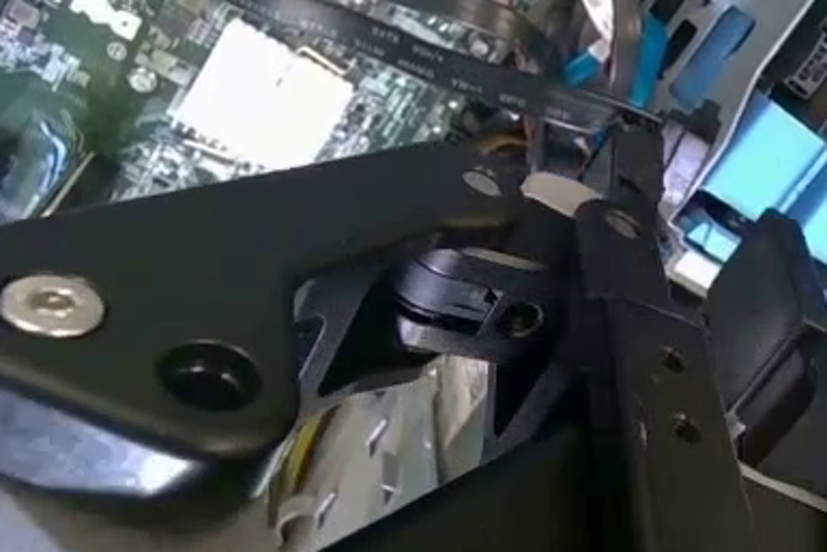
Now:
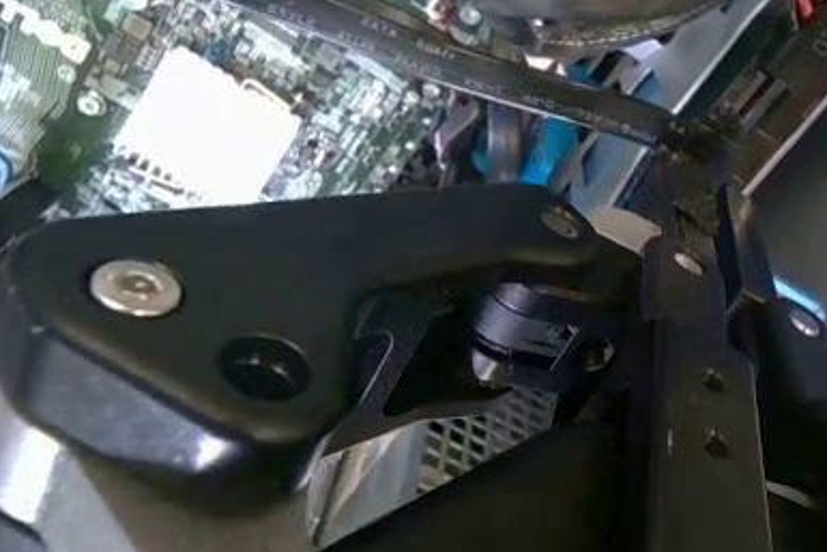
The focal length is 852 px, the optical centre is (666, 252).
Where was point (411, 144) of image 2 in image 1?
[455, 104]
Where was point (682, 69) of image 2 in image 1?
[772, 1]
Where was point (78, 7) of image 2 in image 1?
out of view
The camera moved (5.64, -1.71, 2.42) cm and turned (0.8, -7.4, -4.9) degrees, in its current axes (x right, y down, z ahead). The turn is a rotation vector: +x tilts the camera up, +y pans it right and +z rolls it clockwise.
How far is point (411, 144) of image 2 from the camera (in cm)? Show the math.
Match in image 1: (455, 104)
Lens distortion: small
Without the rotation = (455, 104) rotated by (-0.8, 7.4, 4.9) degrees = (581, 107)
Shift in x = 581 - 411 = 170 px
Pixels from centre = 581 - 666 = -85 px
Depth = (focal length * move right - pixels from centre * move ahead) / shift = (852 * 5.64 - (-85) * 2.42) / 170 = (4805.28 - (-205.7)) / 170 = 5010.98 / 170 = 29.5 cm
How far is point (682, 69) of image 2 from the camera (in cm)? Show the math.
Match in image 1: (772, 1)
Lens distortion: small
Without the rotation = (772, 1) rotated by (-0.8, 7.4, 4.9) degrees = (907, 22)
Shift in x = 907 - 682 = 225 px
Pixels from centre = 907 - 666 = 241 px
Depth = (focal length * move right - pixels from centre * move ahead) / shift = (852 * 5.64 - 241 * 2.42) / 225 = (4805.28 - 583.22) / 225 = 4222.06 / 225 = 18.8 cm
